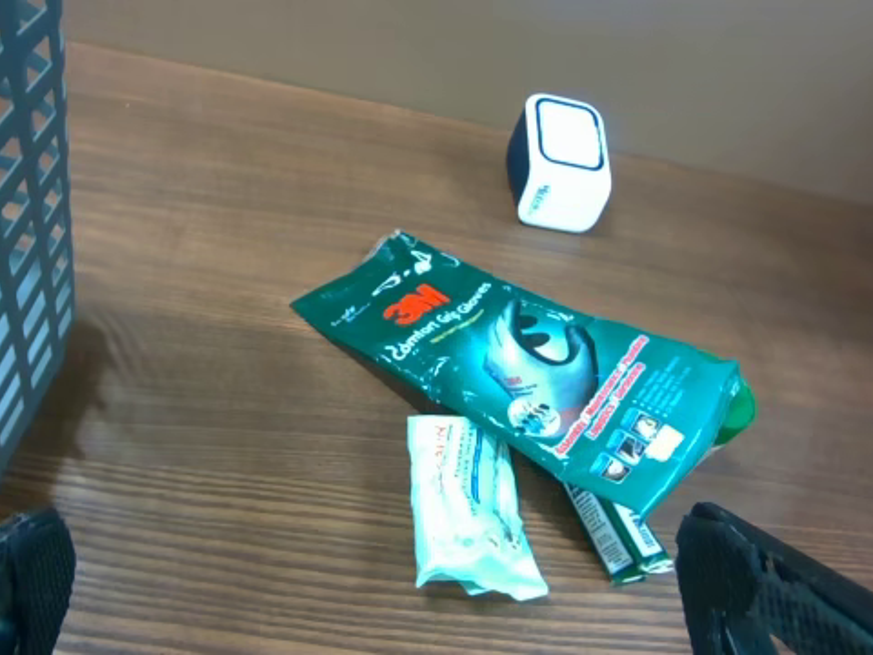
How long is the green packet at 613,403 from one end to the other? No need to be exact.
0.30 m.
